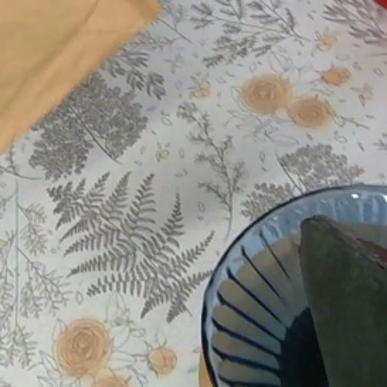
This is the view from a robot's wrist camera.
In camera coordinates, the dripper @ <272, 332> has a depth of 23.4 cm.
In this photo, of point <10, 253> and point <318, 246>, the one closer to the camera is point <318, 246>.
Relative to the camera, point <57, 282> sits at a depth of 44.6 cm.
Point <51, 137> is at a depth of 52.0 cm.
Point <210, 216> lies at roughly 44.7 cm from the camera.
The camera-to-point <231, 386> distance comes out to 19.7 cm.
